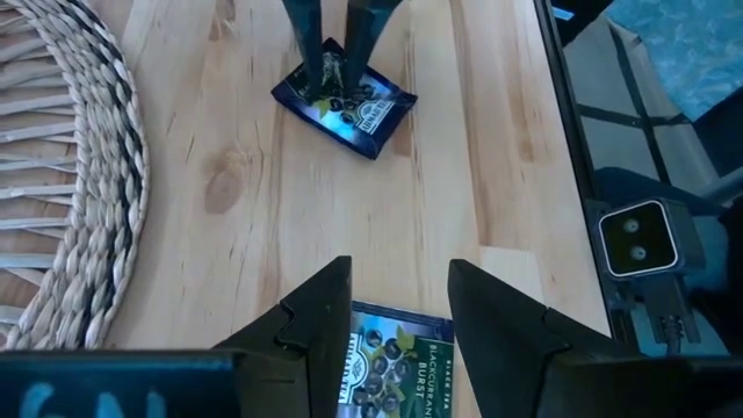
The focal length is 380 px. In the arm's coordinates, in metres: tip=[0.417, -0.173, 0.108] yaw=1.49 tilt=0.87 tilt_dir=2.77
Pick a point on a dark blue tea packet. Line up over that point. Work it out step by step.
Dark blue tea packet: at (360, 117)
Spot straight below the gripper: (333, 330)
Gap right in the image ≈ 0.006 m
Gap up in the image ≈ 0.124 m
Image right, in the arm's axes = (cos(yaw), sin(yaw)) = (cos(1.49), sin(1.49)) = (0.081, 0.997)
Image up, in the arm's axes = (-sin(yaw), cos(yaw)) = (-0.997, 0.081)
Move = gap right × image right + gap up × image up = 0.006 × (0.081, 0.997) + 0.124 × (-0.997, 0.081) = (-0.123, 0.016) m
Target = tip + move = (0.417, -0.173) + (-0.123, 0.016) = (0.294, -0.157) m
Distance to move = √((-0.123)² + 0.016²) = 0.124 m
Lined up before moving (within 0.02 m)? 0.124 ≥ 0.02, so no
